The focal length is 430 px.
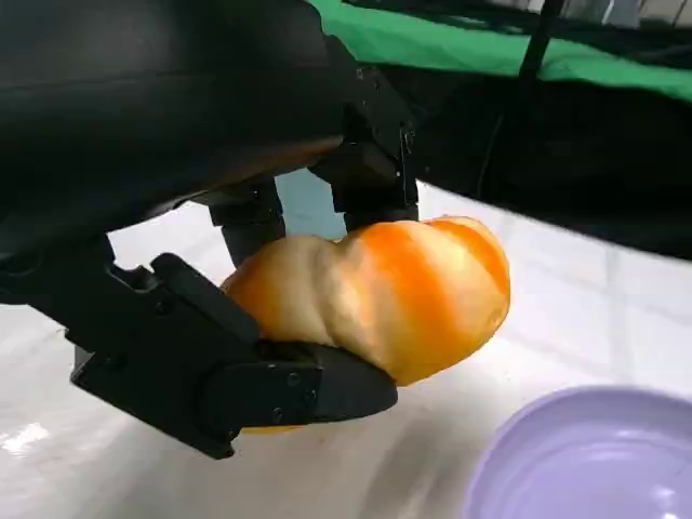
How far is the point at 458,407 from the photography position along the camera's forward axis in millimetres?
206

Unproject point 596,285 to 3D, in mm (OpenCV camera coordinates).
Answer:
(180, 18, 311)

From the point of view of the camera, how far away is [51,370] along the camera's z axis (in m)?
0.19

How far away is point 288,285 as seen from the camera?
4.11 inches

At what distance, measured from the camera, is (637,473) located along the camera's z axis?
0.580 ft

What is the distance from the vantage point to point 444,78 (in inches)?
24.50

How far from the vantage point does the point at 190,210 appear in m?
0.33

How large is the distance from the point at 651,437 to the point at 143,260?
0.29 metres

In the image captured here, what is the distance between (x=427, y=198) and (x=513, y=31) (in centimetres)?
46.4

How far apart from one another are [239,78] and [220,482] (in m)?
0.15

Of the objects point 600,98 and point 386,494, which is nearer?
point 386,494

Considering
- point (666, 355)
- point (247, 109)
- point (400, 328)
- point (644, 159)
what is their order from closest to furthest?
point (247, 109) → point (400, 328) → point (666, 355) → point (644, 159)

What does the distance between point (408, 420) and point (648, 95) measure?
59.1cm

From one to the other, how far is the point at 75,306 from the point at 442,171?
631mm

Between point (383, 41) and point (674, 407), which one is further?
point (383, 41)

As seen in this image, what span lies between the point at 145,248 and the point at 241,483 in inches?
6.97

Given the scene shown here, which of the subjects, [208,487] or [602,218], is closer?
[208,487]

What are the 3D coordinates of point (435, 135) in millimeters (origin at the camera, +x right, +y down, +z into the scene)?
(127, -192, 648)

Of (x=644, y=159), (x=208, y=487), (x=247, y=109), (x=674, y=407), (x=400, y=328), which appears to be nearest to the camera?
(x=247, y=109)

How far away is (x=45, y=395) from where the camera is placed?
0.598ft

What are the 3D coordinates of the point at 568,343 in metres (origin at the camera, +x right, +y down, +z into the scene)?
(0.130, 0.050, 0.254)

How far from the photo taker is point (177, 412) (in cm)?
7.9

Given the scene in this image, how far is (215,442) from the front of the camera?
82 millimetres
